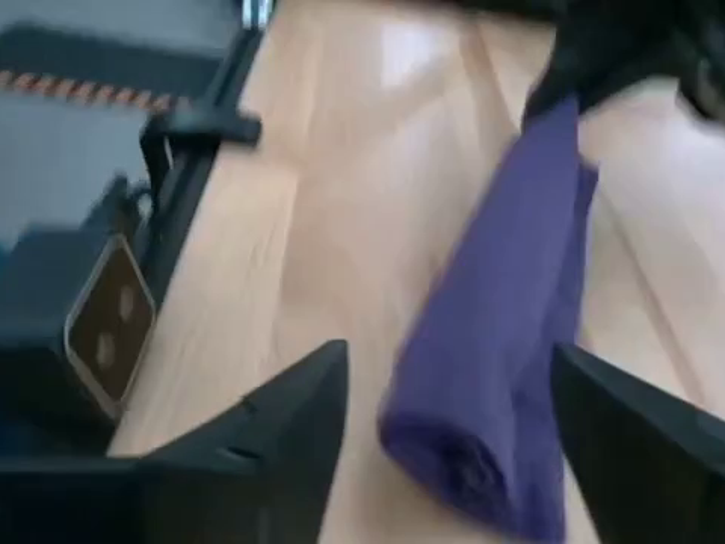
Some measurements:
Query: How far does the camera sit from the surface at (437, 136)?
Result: 31.0 cm or so.
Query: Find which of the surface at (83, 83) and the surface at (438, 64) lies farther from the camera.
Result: Probably the surface at (83, 83).
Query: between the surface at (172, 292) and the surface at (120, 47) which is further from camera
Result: The surface at (120, 47) is further away.
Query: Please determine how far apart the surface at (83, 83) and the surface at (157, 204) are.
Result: It comes to 157.8 cm.
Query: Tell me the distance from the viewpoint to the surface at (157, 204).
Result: I'd say 23.8 cm.
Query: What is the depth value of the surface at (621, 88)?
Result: The depth is 24.3 cm.
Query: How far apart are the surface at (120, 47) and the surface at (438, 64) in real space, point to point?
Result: ~169.1 cm
